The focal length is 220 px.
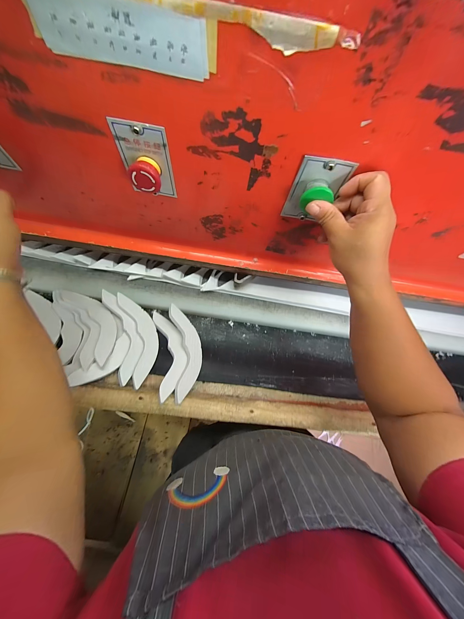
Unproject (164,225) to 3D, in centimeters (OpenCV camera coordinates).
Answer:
(-11.6, -14.4, 37.5)

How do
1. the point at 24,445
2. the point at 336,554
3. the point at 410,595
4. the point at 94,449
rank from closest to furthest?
the point at 410,595, the point at 336,554, the point at 24,445, the point at 94,449

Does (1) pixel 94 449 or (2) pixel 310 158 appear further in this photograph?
(1) pixel 94 449

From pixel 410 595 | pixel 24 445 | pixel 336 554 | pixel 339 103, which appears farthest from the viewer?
pixel 24 445

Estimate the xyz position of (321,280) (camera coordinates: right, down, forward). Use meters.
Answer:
(0.181, -0.059, 0.440)

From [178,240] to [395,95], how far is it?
0.328 m

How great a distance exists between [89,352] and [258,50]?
0.463m

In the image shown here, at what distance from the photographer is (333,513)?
164 millimetres

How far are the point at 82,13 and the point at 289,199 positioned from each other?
23.9 centimetres

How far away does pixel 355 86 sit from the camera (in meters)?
0.182

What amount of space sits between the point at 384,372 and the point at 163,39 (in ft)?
1.285

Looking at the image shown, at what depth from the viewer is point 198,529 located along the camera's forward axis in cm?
17.9

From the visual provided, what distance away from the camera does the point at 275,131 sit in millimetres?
219

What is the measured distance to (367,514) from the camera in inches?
6.66

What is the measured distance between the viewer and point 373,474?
21.4cm

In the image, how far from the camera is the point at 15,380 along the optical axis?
0.761 ft

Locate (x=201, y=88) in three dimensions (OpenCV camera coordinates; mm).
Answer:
(-27, -198, 195)

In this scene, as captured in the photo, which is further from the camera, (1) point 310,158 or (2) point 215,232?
(2) point 215,232

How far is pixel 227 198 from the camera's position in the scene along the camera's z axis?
1.004 feet

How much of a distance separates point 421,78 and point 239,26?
14.6cm

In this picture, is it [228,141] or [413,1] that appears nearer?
[413,1]

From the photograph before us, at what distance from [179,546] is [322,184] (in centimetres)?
38.3

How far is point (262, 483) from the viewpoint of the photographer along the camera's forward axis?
207 millimetres
